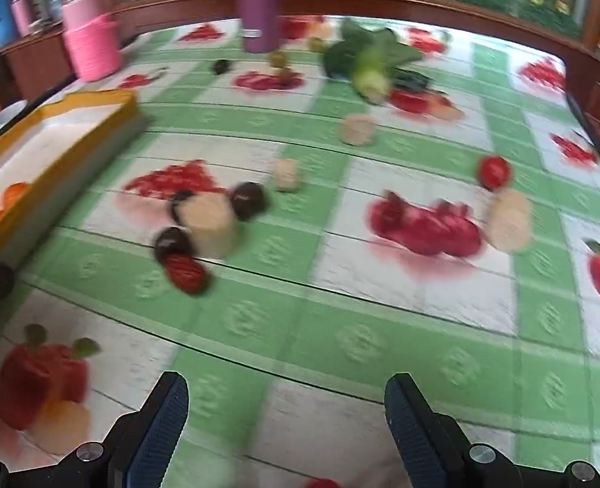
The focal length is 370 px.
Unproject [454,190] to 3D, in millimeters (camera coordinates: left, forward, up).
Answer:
(-125, 283, 45)

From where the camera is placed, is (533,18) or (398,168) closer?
(398,168)

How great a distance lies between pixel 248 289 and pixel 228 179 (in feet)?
0.353

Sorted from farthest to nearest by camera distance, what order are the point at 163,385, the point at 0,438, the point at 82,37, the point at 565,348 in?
the point at 82,37
the point at 565,348
the point at 0,438
the point at 163,385

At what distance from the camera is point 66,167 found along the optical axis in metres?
0.262

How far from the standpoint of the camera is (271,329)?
203 mm

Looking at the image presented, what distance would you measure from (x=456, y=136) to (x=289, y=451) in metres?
0.320

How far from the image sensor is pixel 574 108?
1.355 ft

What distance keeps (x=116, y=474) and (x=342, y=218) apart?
22.1 cm

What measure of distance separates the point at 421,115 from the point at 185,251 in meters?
0.283

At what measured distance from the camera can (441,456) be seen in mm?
70

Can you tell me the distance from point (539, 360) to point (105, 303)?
27.5 centimetres

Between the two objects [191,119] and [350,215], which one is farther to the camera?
[191,119]

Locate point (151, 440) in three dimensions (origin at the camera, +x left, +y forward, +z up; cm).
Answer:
(3.7, 7.8, -4.9)

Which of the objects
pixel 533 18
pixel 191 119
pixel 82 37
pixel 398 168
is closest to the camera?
pixel 398 168

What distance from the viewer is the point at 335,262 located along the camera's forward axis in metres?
0.234

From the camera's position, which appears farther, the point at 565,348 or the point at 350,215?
the point at 350,215

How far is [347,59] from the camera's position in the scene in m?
0.393

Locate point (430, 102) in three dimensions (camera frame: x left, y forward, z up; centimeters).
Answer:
(-14.9, 38.9, 16.5)

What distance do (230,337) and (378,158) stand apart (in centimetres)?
19.9

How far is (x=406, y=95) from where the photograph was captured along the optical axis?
1.303 ft

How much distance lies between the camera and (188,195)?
10.05 inches

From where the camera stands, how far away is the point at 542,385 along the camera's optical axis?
0.565ft
